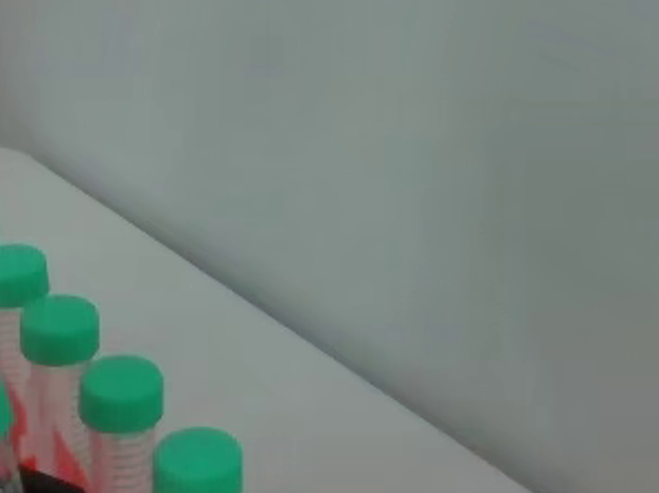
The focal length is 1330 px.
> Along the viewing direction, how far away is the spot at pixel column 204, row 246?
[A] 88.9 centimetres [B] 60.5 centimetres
B
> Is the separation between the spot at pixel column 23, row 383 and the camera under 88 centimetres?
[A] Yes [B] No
A
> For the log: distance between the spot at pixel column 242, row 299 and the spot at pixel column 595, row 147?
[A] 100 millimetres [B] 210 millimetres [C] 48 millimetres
B
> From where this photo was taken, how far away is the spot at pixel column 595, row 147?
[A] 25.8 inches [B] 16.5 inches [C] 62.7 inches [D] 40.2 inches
B
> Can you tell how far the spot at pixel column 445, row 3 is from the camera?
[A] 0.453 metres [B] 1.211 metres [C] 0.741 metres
A
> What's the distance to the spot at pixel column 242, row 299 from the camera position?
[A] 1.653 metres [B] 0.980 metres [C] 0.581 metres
C
